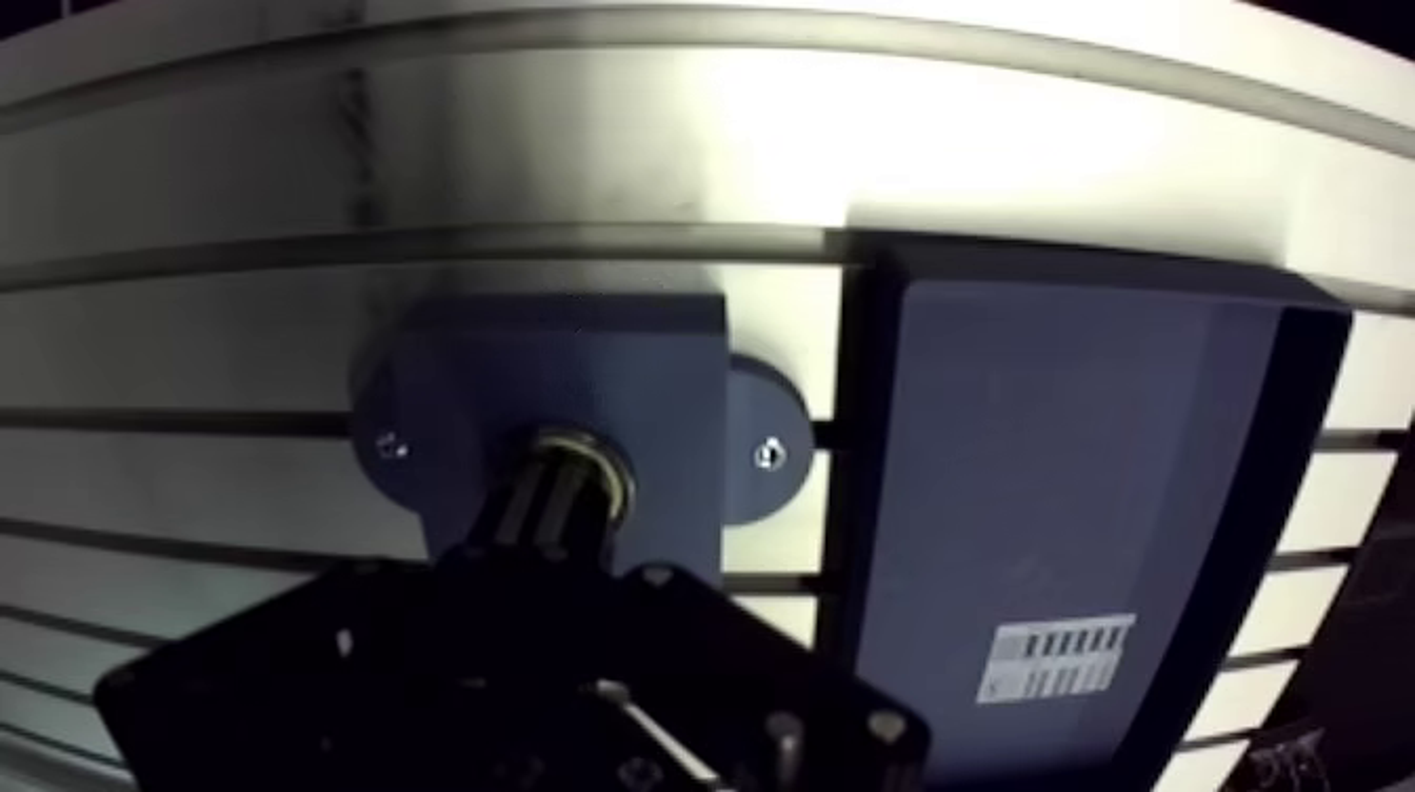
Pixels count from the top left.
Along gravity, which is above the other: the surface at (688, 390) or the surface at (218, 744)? The surface at (218, 744).
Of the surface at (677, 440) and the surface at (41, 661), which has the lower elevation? The surface at (41, 661).
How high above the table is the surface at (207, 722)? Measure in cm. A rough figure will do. Approximately 12cm.
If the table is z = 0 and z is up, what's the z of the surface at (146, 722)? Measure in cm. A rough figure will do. Approximately 12cm.
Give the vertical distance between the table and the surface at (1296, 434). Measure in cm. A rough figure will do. Approximately 2cm.
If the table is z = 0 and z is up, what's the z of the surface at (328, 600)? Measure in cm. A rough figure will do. Approximately 9cm.
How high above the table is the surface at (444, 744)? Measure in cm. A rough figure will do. Approximately 12cm.
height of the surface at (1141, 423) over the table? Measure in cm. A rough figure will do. Approximately 0cm.
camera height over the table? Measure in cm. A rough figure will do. Approximately 18cm.
